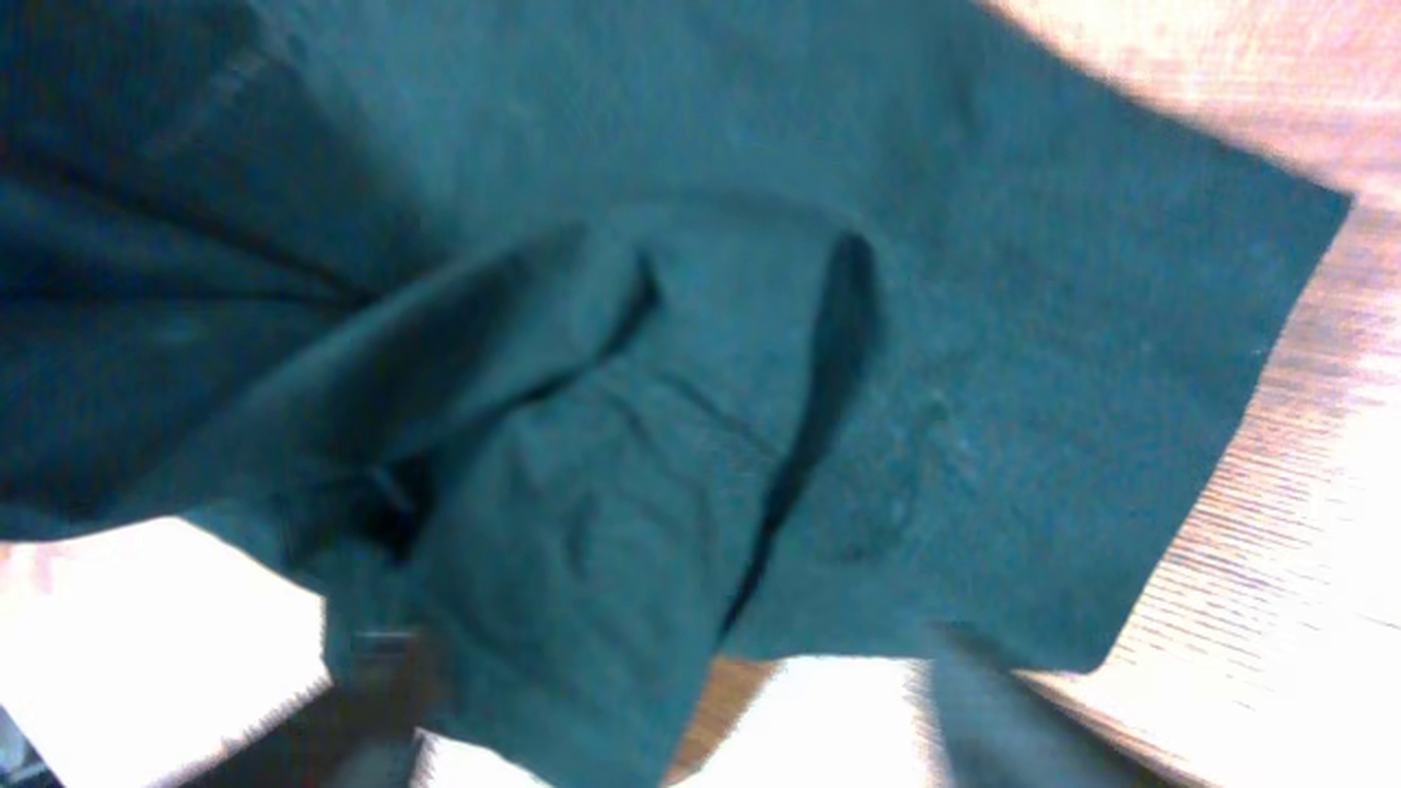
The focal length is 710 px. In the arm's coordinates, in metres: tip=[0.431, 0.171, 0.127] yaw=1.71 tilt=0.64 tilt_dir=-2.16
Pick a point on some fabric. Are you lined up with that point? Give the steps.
Fabric: at (673, 331)
Where the gripper would land, going straight down: (890, 519)
Offset right in the picture ≈ -0.065 m
Offset up in the picture ≈ 0.052 m
Picture right, in the arm's axes = (cos(yaw), sin(yaw)) = (cos(1.71), sin(1.71)) = (-0.139, 0.990)
Picture up, in the arm's axes = (-sin(yaw), cos(yaw)) = (-0.990, -0.139)
Move = offset right × picture right + offset up × picture up = -0.065 × (-0.139, 0.990) + 0.052 × (-0.990, -0.139) = (-0.042, -0.072) m
Goal = tip + move = (0.431, 0.171) + (-0.042, -0.072) = (0.389, 0.099) m
Distance to move = √((-0.042)² + (-0.072)²) = 0.083 m
Lined up (within 0.02 m)? 0.083 ≥ 0.02, so no
